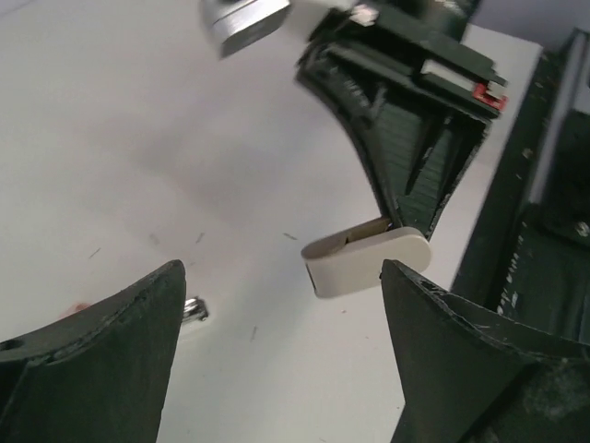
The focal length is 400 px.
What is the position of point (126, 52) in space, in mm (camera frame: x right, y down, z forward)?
(-225, -226, 528)

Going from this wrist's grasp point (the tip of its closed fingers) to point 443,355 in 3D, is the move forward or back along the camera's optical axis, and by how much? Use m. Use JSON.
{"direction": "back", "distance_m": 0.058}

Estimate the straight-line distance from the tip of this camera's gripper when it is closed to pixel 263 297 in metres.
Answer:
0.183

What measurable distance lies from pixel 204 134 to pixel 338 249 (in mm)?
280

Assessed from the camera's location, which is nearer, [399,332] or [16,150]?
[399,332]

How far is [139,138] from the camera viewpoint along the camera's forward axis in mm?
430

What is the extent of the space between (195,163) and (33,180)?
16.1 cm

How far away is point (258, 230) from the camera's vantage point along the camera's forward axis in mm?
365

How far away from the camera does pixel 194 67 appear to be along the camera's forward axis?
51.0 centimetres

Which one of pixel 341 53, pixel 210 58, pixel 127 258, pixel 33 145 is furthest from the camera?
pixel 210 58

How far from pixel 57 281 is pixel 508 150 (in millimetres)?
470

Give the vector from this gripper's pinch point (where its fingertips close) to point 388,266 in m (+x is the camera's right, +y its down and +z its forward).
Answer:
(0.037, -0.003, -0.009)

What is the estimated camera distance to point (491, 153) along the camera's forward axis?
17.21 inches

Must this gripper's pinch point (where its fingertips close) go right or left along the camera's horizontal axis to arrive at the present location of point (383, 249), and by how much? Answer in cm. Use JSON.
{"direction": "right", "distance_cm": 5.0}

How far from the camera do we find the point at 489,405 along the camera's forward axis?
0.071 metres

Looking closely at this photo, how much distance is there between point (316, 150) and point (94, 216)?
230 mm

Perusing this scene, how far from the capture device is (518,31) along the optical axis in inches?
24.18

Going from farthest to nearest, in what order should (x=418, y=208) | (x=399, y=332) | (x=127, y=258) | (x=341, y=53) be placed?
(x=127, y=258)
(x=418, y=208)
(x=341, y=53)
(x=399, y=332)

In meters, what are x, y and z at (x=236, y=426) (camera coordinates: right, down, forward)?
(-0.040, 0.140, 0.269)

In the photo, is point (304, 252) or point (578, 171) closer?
point (304, 252)

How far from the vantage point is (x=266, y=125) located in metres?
0.450

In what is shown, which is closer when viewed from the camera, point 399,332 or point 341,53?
point 399,332

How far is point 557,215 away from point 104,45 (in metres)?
0.580

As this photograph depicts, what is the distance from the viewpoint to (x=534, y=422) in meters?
0.061

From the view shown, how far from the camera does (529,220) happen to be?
1.243ft

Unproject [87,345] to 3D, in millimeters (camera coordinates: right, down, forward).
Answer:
(-40, 24, 75)

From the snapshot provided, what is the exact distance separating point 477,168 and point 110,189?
0.377 metres
